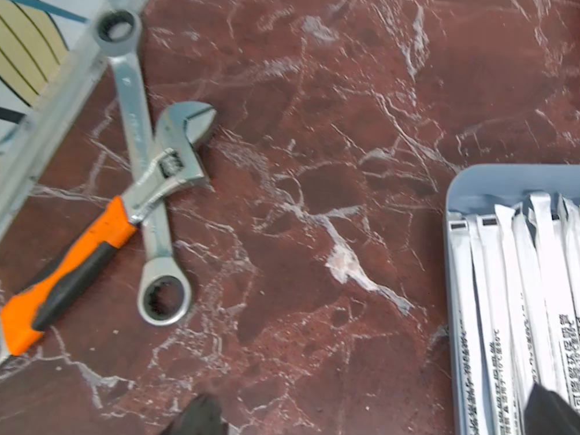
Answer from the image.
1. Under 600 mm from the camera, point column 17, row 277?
Yes
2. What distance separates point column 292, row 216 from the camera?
286 mm
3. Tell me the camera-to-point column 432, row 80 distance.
293 mm
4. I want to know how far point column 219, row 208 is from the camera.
295 mm
